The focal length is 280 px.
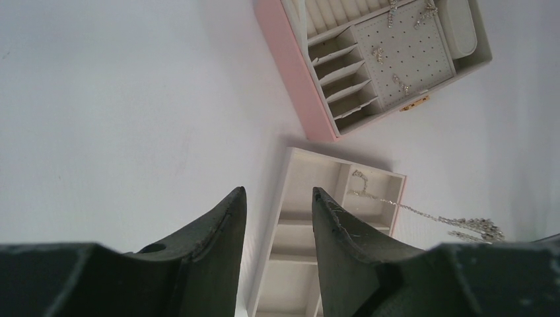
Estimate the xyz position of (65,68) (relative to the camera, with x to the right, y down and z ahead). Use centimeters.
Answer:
(-22.5, -9.5, 29.1)

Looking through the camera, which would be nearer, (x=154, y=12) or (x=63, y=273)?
(x=63, y=273)

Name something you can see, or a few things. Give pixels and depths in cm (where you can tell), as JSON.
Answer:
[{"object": "tray", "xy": [310, 178], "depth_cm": 37.2}, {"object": "chain", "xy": [396, 206]}]

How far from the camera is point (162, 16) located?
312mm

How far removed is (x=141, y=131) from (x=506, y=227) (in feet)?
1.922

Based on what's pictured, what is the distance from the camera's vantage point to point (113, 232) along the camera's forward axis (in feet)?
1.035

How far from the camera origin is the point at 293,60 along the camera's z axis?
0.985ft

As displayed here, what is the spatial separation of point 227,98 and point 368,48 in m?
0.169

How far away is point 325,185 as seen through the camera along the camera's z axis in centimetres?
37.9

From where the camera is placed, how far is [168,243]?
76mm

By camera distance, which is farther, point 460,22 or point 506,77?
point 506,77

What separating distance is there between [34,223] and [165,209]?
12.9 centimetres

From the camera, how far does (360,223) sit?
0.095m

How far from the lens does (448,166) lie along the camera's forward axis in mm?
438

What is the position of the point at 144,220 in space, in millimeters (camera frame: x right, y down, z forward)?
(-157, 70, 324)

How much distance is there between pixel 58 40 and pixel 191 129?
15.7cm

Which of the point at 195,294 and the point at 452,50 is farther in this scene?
the point at 452,50

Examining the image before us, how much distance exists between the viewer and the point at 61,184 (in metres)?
0.298
